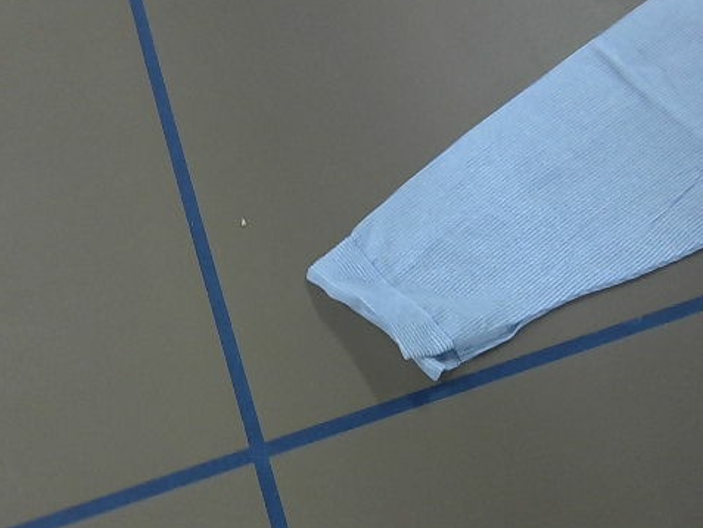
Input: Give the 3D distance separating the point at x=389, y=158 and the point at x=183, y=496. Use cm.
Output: 27.1cm.
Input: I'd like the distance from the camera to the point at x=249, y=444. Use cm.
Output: 43.6cm.
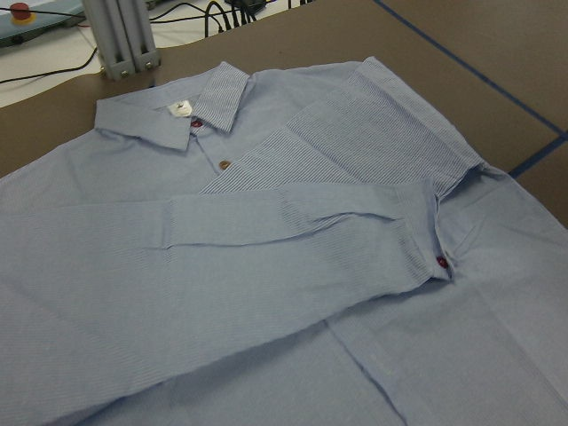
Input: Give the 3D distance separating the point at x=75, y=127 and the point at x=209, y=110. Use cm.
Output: 15.2cm.
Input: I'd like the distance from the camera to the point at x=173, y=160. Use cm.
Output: 45.4cm.
